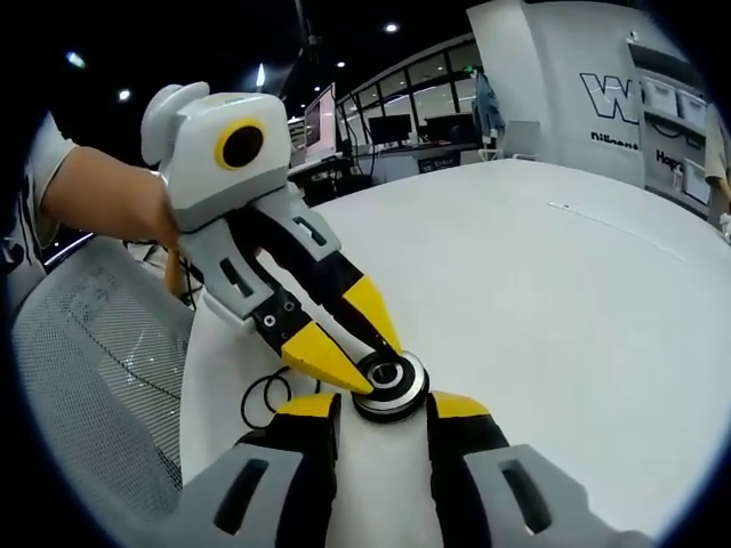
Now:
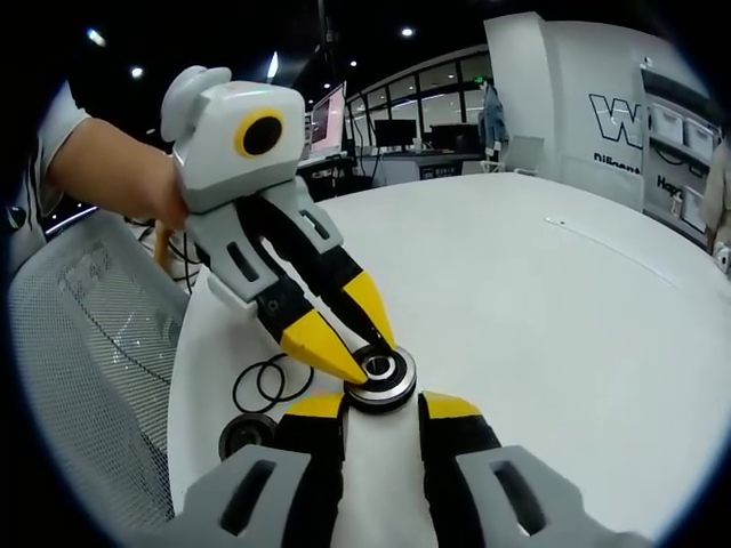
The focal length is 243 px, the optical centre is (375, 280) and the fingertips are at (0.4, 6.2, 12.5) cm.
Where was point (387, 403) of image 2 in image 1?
[395, 412]
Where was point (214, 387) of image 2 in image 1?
[223, 403]
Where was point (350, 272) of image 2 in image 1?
[349, 278]
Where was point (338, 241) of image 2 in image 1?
[336, 246]
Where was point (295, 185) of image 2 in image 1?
[287, 192]
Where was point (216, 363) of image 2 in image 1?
[225, 378]
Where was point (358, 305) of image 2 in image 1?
[359, 312]
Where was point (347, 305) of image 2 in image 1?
[349, 313]
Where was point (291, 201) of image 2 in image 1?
[284, 209]
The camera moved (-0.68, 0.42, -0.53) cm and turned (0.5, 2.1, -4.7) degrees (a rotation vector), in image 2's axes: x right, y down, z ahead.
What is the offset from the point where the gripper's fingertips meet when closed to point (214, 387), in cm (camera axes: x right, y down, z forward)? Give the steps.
In image 1: (223, 403)
Lens distortion: too large to triangulate
Estimated depth ≈ 14.2 cm
Right of the camera ≈ -12.3 cm
Down from the camera ≈ 8.2 cm
From the fingertips = (right, down, depth) - fingertips = (-12.3, 8.2, 14.2) - (0.4, 6.2, 12.5) = (-12.7, 2.0, 1.7) cm
Is that point where the fingertips would close? no
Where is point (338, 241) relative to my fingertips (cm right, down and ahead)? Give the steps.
In image 1: (336, 246)
Lens distortion: small
With the camera's turn undone = (336, 246) rotated by (-0.5, -2.1, 4.7) degrees = (330, 244)
Disparity in x = 330 - 338 = -8 px, too small to triangulate
Estimated depth ≈ 14.3 cm
Right of the camera = (x - centre x) · depth / focal length = (338 - 375) · 14.3 / 243 = -2.2 cm
Down from the camera = (y - centre y) · depth / focal length = (241 - 280) · 14.3 / 243 = -2.3 cm
From the fingertips = (right, down, depth) - fingertips = (-2.2, -2.3, 14.3) - (0.4, 6.2, 12.5) = (-2.6, -8.5, 1.8) cm
Is that point where the fingertips would close? no
